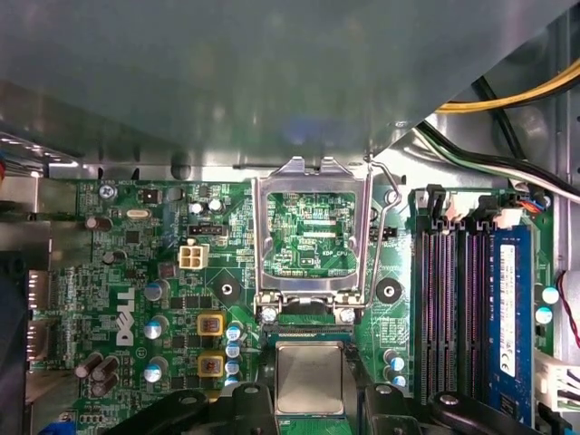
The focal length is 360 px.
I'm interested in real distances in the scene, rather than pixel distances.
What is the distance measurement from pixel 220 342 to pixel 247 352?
0.01m

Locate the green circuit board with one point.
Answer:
(135, 272)

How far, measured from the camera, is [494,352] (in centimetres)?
15.9

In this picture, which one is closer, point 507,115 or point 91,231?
point 91,231

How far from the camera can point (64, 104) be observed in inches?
3.53

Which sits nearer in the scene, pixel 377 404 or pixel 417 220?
pixel 377 404

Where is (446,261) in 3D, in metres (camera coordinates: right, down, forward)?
(0.073, 0.018, 0.166)

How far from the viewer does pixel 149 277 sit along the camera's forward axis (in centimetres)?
16.5

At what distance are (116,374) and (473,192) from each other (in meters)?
0.19

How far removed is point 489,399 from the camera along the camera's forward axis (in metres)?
0.16

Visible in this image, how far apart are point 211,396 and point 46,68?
142 millimetres

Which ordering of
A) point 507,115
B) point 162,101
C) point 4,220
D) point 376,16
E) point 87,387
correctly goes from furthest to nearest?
point 507,115 → point 87,387 → point 4,220 → point 162,101 → point 376,16

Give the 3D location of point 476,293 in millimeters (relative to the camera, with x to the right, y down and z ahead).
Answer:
(86, 33, 164)

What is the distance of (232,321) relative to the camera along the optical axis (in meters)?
0.17

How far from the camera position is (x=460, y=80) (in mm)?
72

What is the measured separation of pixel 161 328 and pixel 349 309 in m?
0.09

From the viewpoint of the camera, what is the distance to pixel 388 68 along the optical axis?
0.07m

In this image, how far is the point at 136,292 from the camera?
6.49 inches
